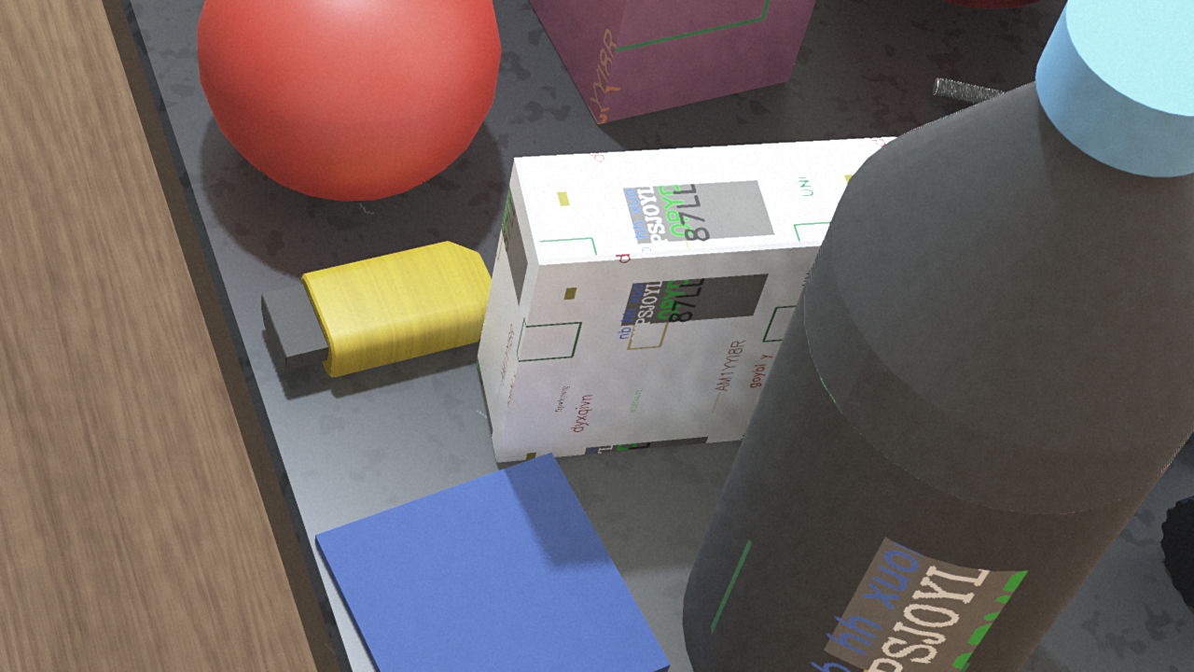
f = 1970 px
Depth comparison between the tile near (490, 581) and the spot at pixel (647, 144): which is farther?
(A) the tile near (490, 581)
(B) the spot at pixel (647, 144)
B
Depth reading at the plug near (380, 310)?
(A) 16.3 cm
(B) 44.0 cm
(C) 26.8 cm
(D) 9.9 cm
B
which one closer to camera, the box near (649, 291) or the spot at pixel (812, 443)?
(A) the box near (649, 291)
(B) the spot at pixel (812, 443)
B
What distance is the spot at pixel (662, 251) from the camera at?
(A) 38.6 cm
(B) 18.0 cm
A
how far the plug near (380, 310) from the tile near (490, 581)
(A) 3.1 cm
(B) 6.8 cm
B
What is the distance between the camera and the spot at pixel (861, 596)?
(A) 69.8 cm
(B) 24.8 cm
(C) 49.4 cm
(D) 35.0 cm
D
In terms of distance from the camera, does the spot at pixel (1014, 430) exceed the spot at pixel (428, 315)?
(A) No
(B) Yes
A
